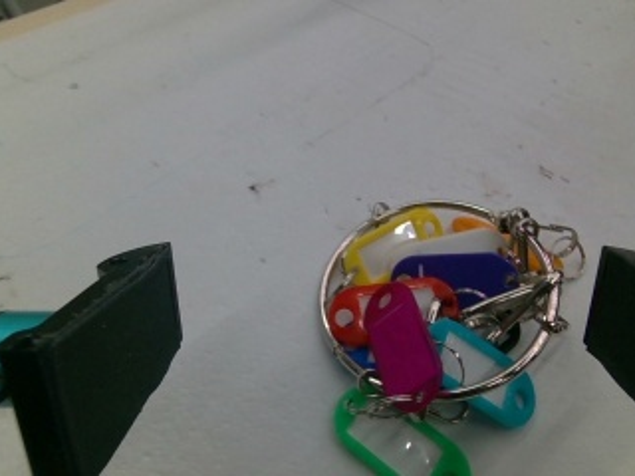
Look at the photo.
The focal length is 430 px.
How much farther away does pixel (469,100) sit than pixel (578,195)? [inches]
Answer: 1.9 inches
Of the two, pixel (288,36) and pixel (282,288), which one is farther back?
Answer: pixel (288,36)
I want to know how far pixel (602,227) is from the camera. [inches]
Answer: 7.4 inches
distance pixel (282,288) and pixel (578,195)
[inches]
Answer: 5.8 inches
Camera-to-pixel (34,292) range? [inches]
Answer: 7.2 inches
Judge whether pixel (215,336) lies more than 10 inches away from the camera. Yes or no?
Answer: no
